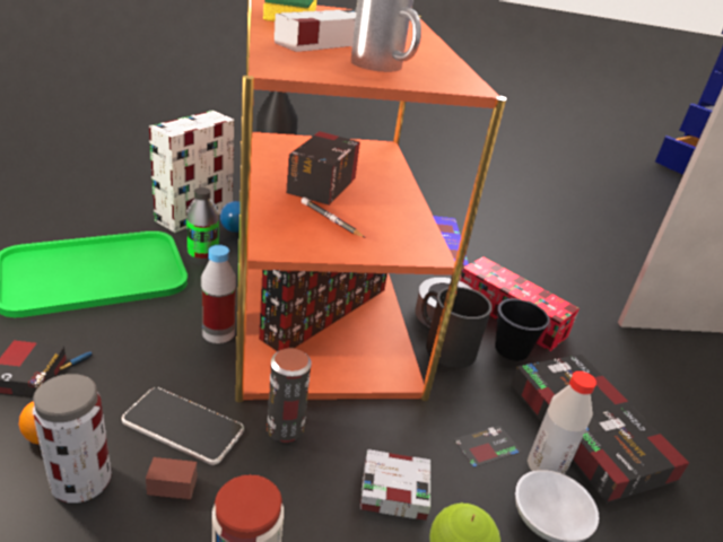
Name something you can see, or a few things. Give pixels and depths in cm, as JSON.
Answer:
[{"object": "phone", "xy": [183, 425], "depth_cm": 85.2}, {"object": "cup", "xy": [515, 337], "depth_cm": 104.3}, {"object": "box", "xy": [315, 29], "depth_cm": 77.5}, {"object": "bottle", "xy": [564, 426], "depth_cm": 81.1}]

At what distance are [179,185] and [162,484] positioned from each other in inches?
26.47

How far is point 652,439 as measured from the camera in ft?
2.96

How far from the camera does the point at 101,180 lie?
1448mm

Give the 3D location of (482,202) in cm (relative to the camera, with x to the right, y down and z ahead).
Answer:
(31.9, -17.9, 161.3)

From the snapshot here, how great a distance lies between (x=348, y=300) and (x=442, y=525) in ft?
1.52

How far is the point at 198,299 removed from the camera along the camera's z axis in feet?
3.64

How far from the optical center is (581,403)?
79.8 cm

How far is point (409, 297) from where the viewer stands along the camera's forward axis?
3.942ft

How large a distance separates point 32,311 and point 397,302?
0.63m

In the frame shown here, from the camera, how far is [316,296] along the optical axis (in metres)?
1.00

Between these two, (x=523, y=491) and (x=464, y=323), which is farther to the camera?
(x=464, y=323)

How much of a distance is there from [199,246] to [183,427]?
0.43 m

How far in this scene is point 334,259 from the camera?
81.6 cm

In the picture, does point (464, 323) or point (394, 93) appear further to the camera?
point (464, 323)

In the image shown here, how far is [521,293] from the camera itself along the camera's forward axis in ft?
3.75

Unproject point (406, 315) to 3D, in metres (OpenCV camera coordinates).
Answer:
(0.084, 0.084, 1.150)

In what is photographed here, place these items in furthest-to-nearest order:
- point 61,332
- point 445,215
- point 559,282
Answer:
point 445,215
point 559,282
point 61,332
